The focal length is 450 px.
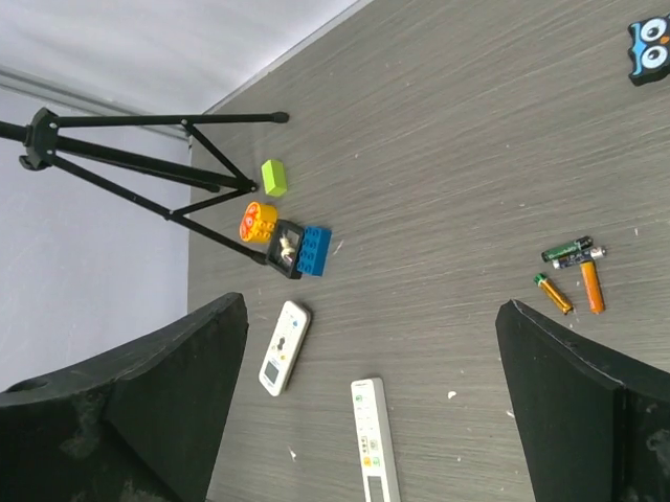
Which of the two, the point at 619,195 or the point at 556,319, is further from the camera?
the point at 556,319

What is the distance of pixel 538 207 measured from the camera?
0.408 meters

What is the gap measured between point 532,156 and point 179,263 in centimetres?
74.3

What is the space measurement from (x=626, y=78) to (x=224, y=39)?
0.614m

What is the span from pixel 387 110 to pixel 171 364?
520mm

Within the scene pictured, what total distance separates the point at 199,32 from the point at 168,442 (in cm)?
77.5

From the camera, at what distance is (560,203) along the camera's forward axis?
393 millimetres

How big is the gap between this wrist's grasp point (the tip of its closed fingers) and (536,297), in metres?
0.307

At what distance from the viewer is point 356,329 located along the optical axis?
22.28 inches

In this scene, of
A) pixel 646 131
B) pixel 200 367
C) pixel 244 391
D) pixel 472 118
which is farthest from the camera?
pixel 244 391

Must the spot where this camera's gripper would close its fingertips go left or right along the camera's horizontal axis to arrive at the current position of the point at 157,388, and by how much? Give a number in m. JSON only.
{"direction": "left", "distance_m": 0.047}

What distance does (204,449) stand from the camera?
117 millimetres

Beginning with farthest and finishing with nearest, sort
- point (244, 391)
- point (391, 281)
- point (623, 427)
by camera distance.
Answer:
point (244, 391) → point (391, 281) → point (623, 427)

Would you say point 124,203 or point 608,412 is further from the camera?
point 124,203

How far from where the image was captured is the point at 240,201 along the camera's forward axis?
2.634 ft

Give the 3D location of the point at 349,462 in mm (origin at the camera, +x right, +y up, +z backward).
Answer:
(18, -258, -549)

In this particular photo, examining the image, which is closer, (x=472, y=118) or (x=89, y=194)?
(x=472, y=118)

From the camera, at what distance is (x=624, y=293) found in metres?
0.347

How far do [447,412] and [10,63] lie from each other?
0.897 metres

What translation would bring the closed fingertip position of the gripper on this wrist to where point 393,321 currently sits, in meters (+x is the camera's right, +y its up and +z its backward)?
(0.056, -0.065, -0.375)

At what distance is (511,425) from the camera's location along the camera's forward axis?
406mm

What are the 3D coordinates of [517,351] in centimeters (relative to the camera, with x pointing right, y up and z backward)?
(5.1, -2.8, -12.1)

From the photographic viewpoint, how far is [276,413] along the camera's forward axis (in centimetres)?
66.3

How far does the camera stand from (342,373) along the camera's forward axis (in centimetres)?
57.4

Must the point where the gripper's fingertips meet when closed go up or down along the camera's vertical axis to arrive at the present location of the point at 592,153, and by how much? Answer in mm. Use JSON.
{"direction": "up", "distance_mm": 104}

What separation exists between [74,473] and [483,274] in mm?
419

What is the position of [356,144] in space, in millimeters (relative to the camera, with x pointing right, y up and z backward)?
(30, 141, -604)
